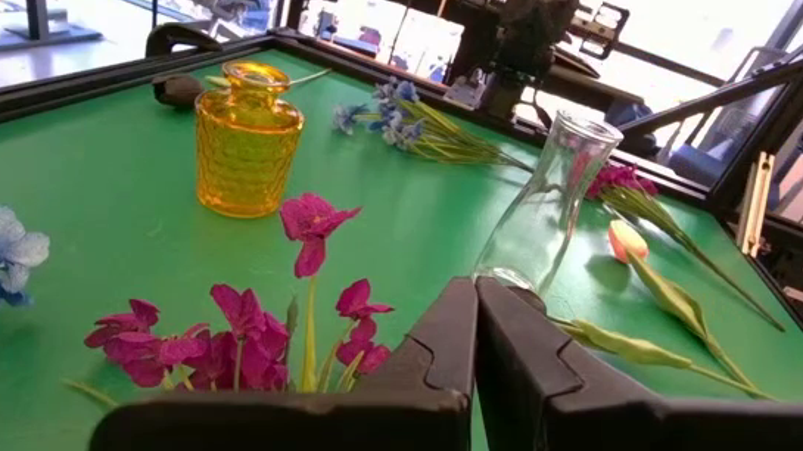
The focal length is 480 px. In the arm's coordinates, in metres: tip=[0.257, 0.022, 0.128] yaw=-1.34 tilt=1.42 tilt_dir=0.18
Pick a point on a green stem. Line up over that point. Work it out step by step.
Green stem: pixel (84, 388)
Spot straight below the gripper: below the image
Gap right in the image ~ -0.121 m
Gap up in the image ~ 0.061 m
Image right, in the arm's axes = (cos(yaw), sin(yaw)) = (cos(-1.34), sin(-1.34)) = (0.229, -0.973)
Image up, in the arm's axes = (-sin(yaw), cos(yaw)) = (0.973, 0.229)
Move = gap right * image right + gap up * image up = -0.121 * (0.229, -0.973) + 0.061 * (0.973, 0.229) = (0.032, 0.132) m
Target = tip + move = (0.257, 0.022) + (0.032, 0.132) = (0.289, 0.154) m
Distance to move = sqrt(0.032**2 + 0.132**2) = 0.136 m
Already lined up (within 0.02 m)? 0.136 >= 0.02, so no
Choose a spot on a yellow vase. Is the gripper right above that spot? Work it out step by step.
Yellow vase: pixel (248, 130)
Spot straight below the gripper: below the image
Gap right in the image ~ -0.106 m
Gap up in the image ~ 0.217 m
Image right, in the arm's axes = (cos(yaw), sin(yaw)) = (cos(-1.34), sin(-1.34)) = (0.229, -0.973)
Image up, in the arm's axes = (-sin(yaw), cos(yaw)) = (0.973, 0.229)
Move = gap right * image right + gap up * image up = -0.106 * (0.229, -0.973) + 0.217 * (0.973, 0.229) = (0.187, 0.153) m
Target = tip + move = (0.257, 0.022) + (0.187, 0.153) = (0.444, 0.175) m
Distance to move = sqrt(0.187**2 + 0.153**2) = 0.242 m
Lined up (within 0.02 m)? 0.242 >= 0.02, so no
